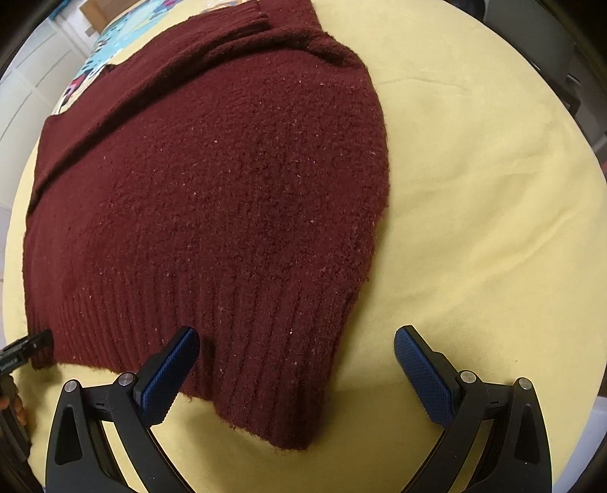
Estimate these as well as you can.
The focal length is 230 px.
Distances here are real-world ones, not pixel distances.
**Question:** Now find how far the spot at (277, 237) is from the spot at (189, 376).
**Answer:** approx. 8.6 cm

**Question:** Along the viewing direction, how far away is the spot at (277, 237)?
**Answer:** approx. 10.6 cm

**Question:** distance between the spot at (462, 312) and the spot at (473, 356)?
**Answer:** approx. 2.5 cm

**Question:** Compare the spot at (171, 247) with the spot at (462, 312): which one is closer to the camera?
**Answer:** the spot at (462, 312)

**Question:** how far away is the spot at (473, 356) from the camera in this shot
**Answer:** approx. 8.5 cm

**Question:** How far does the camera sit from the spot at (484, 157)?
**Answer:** approx. 10.2 cm

